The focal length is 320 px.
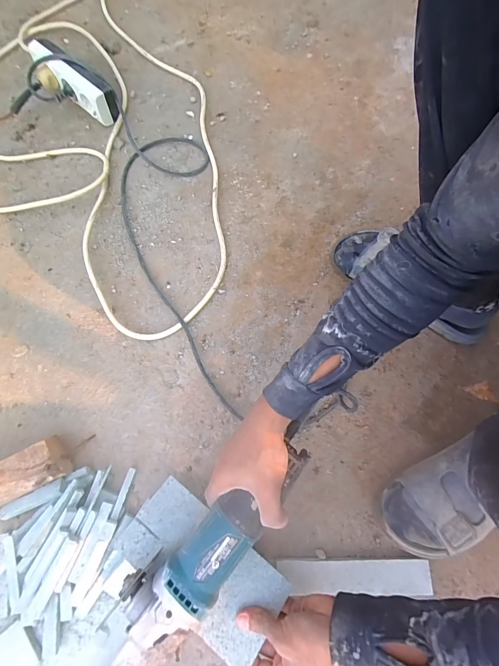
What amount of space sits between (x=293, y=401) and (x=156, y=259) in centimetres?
37.3

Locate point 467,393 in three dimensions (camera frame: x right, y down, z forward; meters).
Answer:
(0.336, 0.092, 0.488)

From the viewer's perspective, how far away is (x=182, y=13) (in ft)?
2.28

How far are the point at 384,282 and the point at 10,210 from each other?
65.9 centimetres

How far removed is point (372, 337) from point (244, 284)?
0.28 metres

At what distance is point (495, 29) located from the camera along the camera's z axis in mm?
188

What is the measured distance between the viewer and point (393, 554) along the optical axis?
0.44 meters

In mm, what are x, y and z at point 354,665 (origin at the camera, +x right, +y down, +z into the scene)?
(97, 305, 292)

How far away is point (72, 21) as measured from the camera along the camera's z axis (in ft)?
2.31

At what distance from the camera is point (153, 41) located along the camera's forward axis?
2.243 ft

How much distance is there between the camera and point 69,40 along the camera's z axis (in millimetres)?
691

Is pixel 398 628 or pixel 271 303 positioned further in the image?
pixel 271 303

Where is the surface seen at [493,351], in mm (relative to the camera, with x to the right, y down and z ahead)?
(389, 29, 506)

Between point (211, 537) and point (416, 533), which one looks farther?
point (416, 533)

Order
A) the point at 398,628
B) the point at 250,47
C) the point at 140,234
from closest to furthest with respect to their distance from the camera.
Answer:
the point at 398,628
the point at 140,234
the point at 250,47

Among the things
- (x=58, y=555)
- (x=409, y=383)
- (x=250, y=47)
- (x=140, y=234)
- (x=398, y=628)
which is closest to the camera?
(x=398, y=628)

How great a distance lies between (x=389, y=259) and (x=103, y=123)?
63.6cm

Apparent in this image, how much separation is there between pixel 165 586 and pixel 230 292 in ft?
1.28

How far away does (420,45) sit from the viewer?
0.25m

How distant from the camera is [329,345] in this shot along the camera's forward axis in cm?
30.6

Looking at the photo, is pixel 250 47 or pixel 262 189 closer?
pixel 262 189

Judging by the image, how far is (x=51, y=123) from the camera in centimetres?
63.8

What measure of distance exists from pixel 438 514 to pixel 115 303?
1.831 feet
